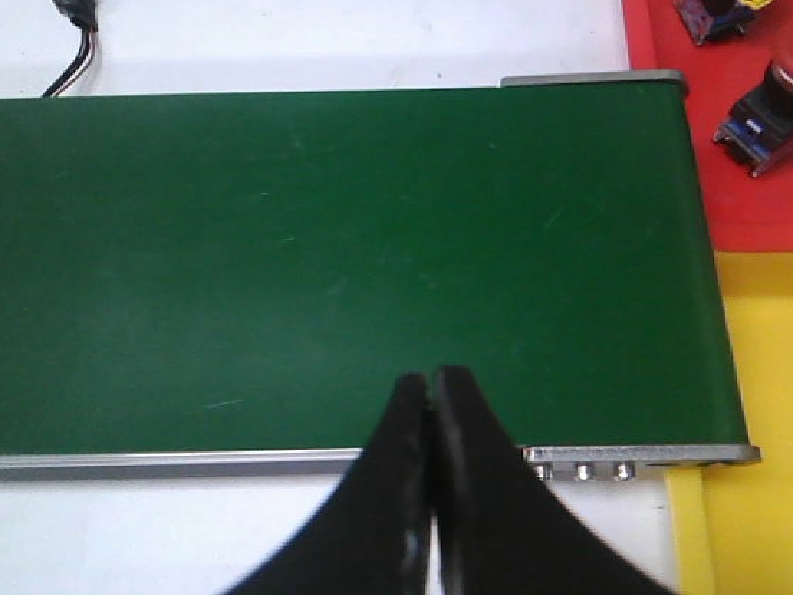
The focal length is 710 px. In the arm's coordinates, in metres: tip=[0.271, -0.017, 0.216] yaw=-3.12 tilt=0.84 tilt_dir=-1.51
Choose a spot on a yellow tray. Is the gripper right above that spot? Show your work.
Yellow tray: at (757, 529)
Going straight down, the gripper lands at: (465, 516)
Offset right in the image ≈ 0.118 m
Offset up in the image ≈ 0.000 m
Image right, in the arm's axes = (cos(yaw), sin(yaw)) = (cos(-3.12), sin(-3.12)) = (-1.000, -0.022)
Image up, in the arm's axes = (-sin(yaw), cos(yaw)) = (0.022, -1.000)
Move = offset right * image right + offset up * image up = 0.118 * (-1.000, -0.022) + 0.000 * (0.022, -1.000) = (-0.118, -0.003) m
Target = tip + move = (0.271, -0.017) + (-0.118, -0.003) = (0.153, -0.020) m
Distance to move = sqrt((-0.118)^2 + (-0.003)^2) = 0.118 m
Lined up (within 0.02 m)? 0.118 >= 0.02, so no
